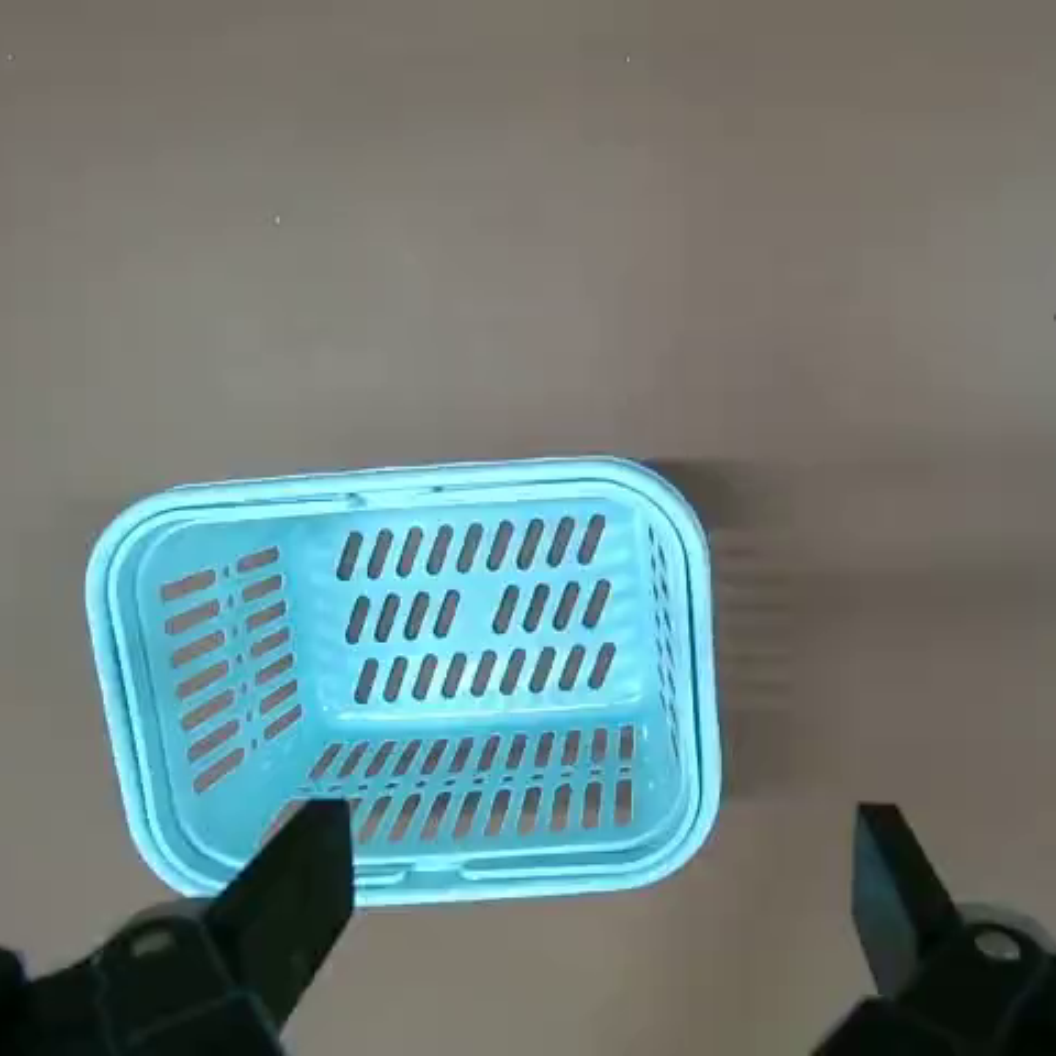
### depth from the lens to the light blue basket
0.627 m.

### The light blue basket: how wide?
0.320 m.

